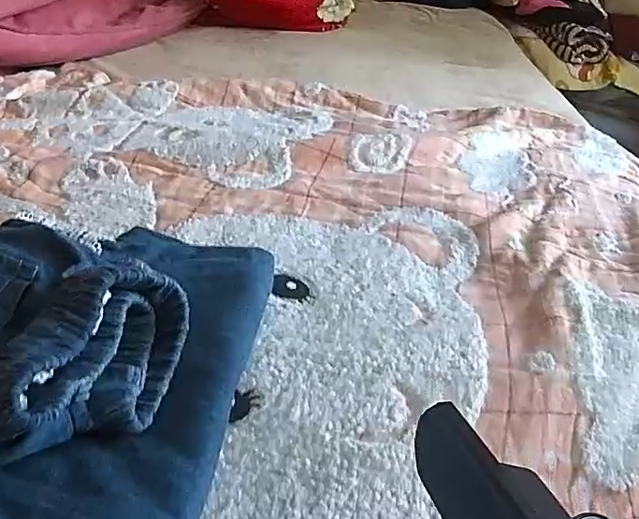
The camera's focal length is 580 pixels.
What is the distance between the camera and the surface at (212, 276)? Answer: Approximately 33.8 cm.
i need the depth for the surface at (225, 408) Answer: I'd say 26.3 cm.
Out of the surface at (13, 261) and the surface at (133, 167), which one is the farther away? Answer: The surface at (133, 167).
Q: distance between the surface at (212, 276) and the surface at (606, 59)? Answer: About 153.9 cm, straight-line.
